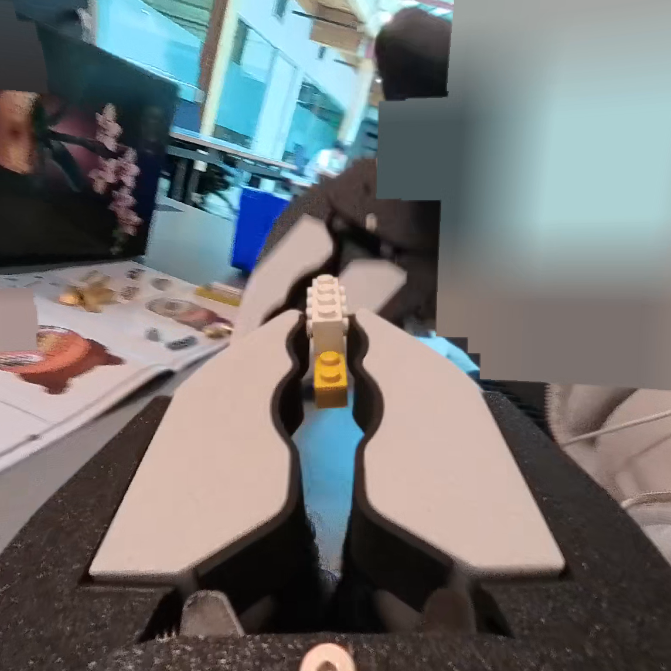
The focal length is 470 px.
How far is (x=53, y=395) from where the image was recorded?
25.0 centimetres

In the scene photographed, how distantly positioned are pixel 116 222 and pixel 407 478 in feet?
1.639

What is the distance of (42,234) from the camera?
413 millimetres

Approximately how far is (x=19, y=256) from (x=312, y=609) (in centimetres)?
38.6

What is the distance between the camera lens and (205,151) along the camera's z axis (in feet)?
10.635

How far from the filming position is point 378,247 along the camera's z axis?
0.813 ft

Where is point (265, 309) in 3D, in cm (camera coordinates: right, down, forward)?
(-3.4, -1.2, 22.3)

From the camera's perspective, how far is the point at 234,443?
83 millimetres

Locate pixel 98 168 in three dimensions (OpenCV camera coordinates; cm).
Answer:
(-22.3, -15.6, 44.1)

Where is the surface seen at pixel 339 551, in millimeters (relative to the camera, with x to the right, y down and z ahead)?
(1, 98, 212)

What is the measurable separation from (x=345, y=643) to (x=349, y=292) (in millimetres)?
186

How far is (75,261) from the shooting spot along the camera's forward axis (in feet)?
1.514

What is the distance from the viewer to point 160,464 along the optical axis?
0.079 m

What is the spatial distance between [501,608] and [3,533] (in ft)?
0.596

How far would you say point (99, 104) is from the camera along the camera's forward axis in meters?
0.416

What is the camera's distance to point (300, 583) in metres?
0.186
